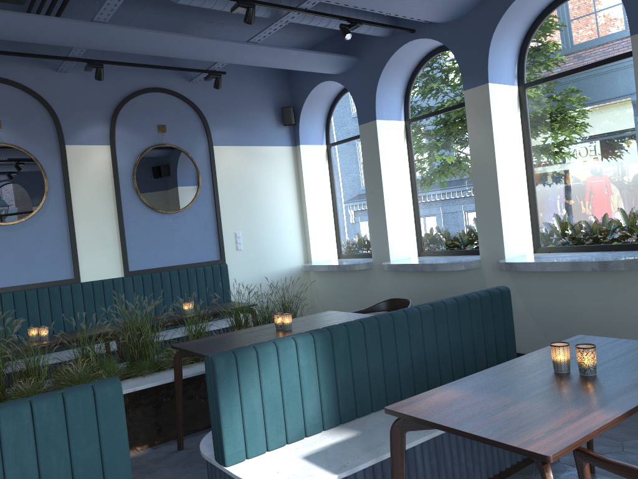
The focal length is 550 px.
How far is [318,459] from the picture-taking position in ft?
8.04

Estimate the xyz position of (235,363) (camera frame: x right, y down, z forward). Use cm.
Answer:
(-38, 57, 252)

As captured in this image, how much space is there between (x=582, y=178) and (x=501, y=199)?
74 centimetres

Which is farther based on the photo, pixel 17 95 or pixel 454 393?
pixel 17 95

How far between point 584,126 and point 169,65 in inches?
189

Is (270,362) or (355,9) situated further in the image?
(355,9)

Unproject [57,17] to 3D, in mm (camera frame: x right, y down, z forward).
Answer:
(-2213, -1875, 4678)

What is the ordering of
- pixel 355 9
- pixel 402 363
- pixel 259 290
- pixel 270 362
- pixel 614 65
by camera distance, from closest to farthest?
1. pixel 270 362
2. pixel 402 363
3. pixel 614 65
4. pixel 355 9
5. pixel 259 290

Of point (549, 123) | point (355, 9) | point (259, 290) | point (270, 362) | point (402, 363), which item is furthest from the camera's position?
point (259, 290)

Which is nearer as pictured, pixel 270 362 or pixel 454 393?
pixel 454 393

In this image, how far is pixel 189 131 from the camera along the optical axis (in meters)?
6.98

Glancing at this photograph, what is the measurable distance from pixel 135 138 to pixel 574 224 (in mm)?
4910

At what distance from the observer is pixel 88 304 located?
240 inches

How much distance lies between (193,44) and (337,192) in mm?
3230

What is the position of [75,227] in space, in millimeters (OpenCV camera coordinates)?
(-2708, -128, 6135)

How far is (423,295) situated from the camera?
6178mm

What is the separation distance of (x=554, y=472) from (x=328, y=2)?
4.10 meters

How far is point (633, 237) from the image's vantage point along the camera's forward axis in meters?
4.79

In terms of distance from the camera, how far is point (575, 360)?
251 centimetres

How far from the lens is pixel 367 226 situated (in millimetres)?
7590

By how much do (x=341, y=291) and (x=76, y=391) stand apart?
539 cm

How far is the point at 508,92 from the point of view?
17.8 feet

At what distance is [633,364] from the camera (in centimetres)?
236
